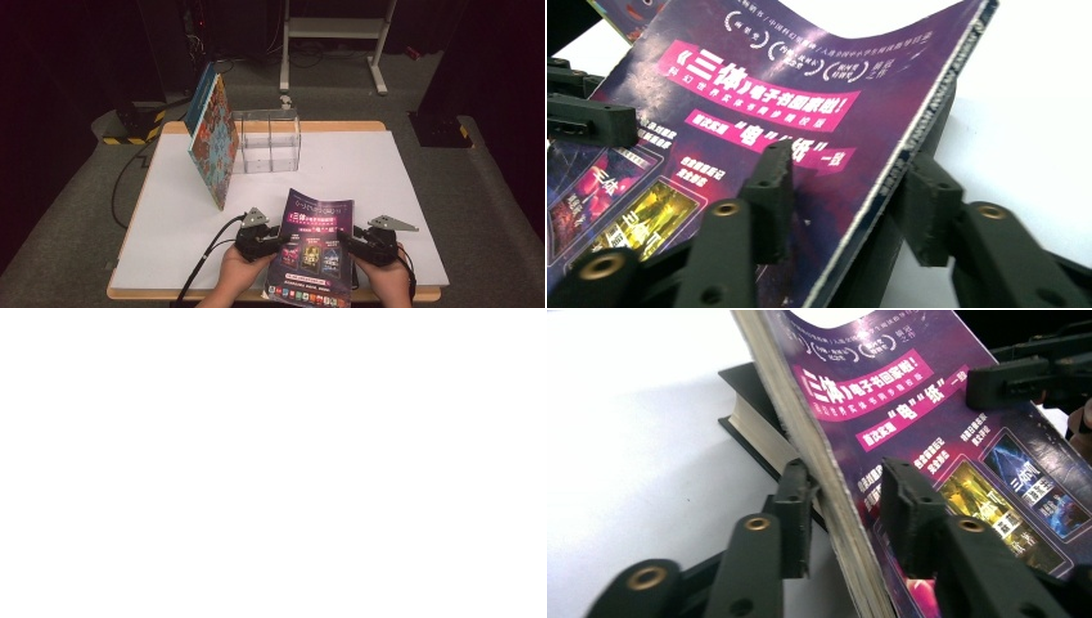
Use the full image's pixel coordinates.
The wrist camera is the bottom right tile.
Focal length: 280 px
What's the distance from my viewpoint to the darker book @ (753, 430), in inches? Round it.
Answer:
6 in
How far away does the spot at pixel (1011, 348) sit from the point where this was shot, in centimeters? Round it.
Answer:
20 cm
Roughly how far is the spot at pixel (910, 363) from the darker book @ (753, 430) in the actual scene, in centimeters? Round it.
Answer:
11 cm
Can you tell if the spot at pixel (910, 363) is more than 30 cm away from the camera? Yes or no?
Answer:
no
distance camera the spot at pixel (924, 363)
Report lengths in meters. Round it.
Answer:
0.19 m
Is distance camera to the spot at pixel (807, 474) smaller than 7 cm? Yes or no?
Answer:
no
